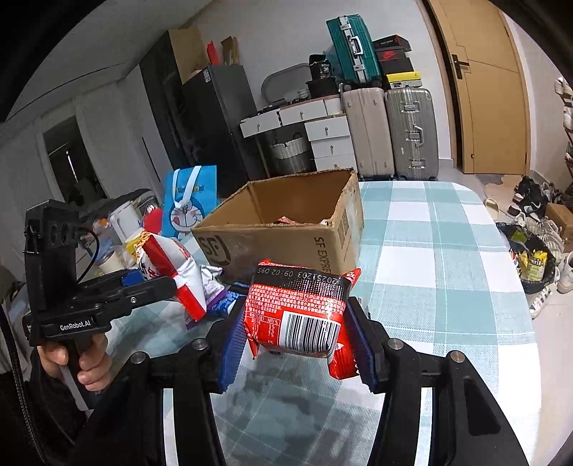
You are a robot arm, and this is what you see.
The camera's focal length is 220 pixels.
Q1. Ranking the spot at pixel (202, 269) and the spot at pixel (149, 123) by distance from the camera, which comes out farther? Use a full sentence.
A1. Measured from the camera, the farther of the spot at pixel (202, 269) and the spot at pixel (149, 123) is the spot at pixel (149, 123).

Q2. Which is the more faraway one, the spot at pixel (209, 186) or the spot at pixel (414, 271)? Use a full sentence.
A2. Given the spot at pixel (209, 186) and the spot at pixel (414, 271), the farther one from the lens is the spot at pixel (209, 186).

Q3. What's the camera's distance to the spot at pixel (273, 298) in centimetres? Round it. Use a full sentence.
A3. The distance between the lens and the spot at pixel (273, 298) is 11 centimeters.

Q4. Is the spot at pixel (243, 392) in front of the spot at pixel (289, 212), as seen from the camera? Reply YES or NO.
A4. YES.

